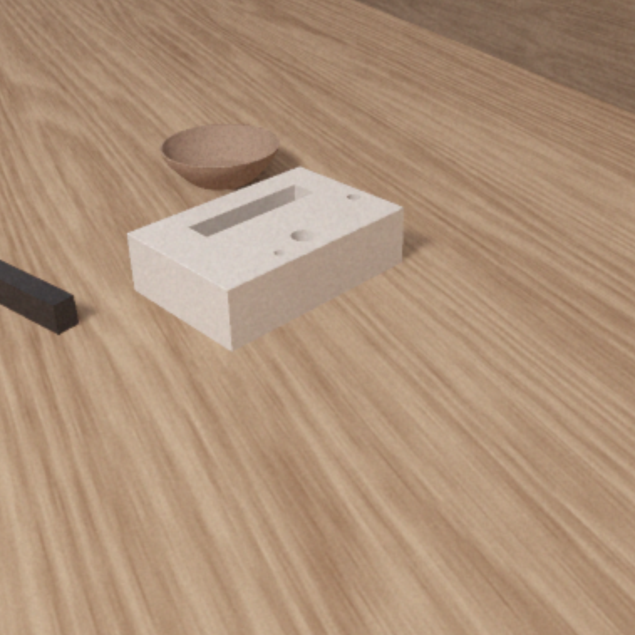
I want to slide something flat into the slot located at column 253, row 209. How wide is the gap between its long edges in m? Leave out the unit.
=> 0.016
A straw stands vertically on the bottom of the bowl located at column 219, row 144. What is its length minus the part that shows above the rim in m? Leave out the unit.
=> 0.021
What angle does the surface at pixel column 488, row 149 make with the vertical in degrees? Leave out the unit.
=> 90
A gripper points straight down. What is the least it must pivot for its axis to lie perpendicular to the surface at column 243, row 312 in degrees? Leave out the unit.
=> 90
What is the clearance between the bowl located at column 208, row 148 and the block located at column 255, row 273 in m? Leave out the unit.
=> 0.045
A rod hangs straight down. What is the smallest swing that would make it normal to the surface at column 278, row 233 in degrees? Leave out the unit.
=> 0
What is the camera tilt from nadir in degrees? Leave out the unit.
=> 57
